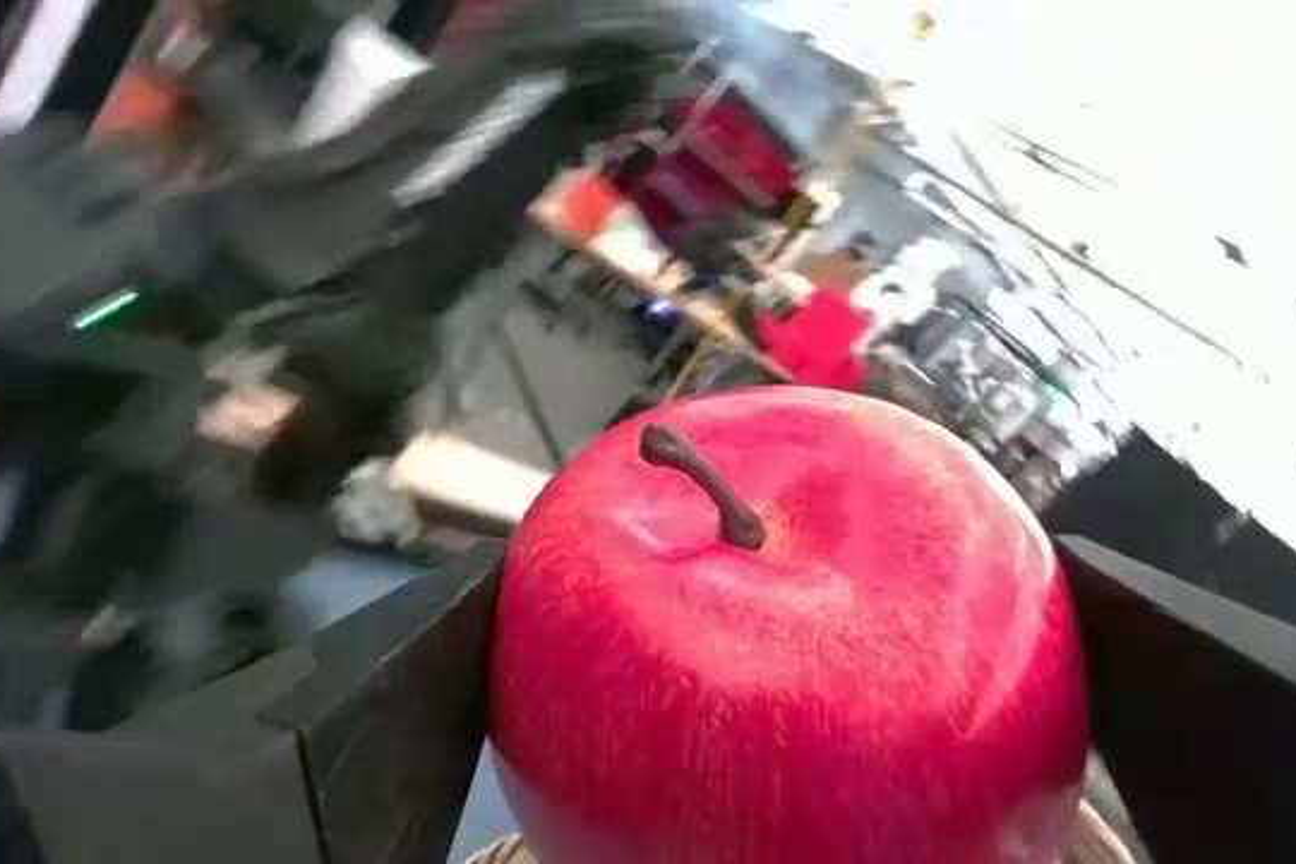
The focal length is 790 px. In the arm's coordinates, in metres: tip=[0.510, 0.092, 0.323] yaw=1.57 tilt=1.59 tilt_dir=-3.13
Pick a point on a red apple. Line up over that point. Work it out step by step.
Red apple: at (788, 668)
Spot straight below the gripper: (774, 570)
Error right in the image ≈ -0.005 m
Error up in the image ≈ -0.033 m
Image right, in the arm's axes = (cos(yaw), sin(yaw)) = (cos(1.57), sin(1.57)) = (0.001, 1.000)
Image up, in the arm's axes = (-sin(yaw), cos(yaw)) = (-1.000, 0.001)
Move = error right × image right + error up × image up = -0.005 × (0.001, 1.000) + (-0.033) × (-1.000, 0.001) = (0.033, -0.005) m
Goal = tip + move = (0.510, 0.092) + (0.033, -0.005) = (0.543, 0.087) m
Length of the move = √(0.033² + (-0.005)²) = 0.033 m
Lined up before the move (within 0.02 m)? 0.033 ≥ 0.02, so no
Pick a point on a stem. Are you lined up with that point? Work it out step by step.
Stem: at (666, 452)
Spot straight below the gripper: (774, 570)
Error right in the image ≈ -0.024 m
Error up in the image ≈ -0.011 m (measured parallel to the ground, though from here the point appears above the landing spot)
Image right, in the arm's axes = (cos(yaw), sin(yaw)) = (cos(1.57), sin(1.57)) = (0.001, 1.000)
Image up, in the arm's axes = (-sin(yaw), cos(yaw)) = (-1.000, 0.001)
Move = error right × image right + error up × image up = -0.024 × (0.001, 1.000) + (-0.011) × (-1.000, 0.001) = (0.011, -0.024) m
Goal = tip + move = (0.510, 0.092) + (0.011, -0.024) = (0.521, 0.068) m
Length of the move = √(0.011² + (-0.024)²) = 0.026 m
Lined up (within 0.02 m)? 0.026 ≥ 0.02, so no
